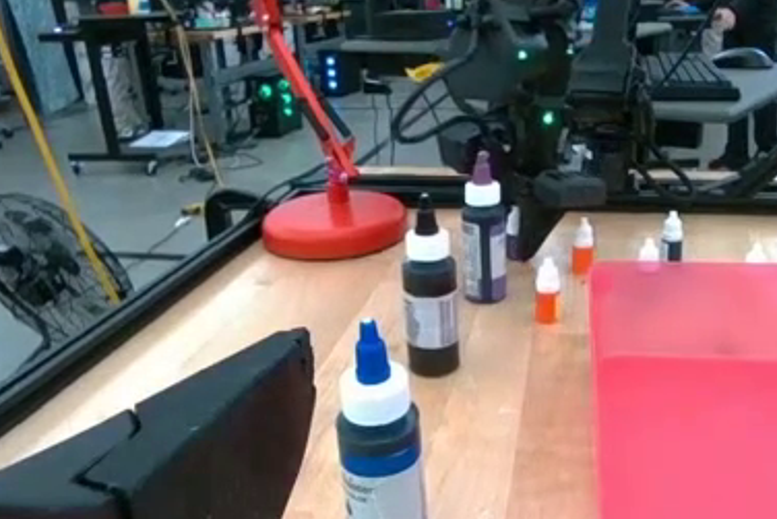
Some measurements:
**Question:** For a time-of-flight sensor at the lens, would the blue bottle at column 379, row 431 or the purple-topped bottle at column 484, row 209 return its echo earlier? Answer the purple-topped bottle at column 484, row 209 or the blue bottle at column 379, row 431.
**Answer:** the blue bottle

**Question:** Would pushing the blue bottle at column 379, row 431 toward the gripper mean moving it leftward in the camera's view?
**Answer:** no

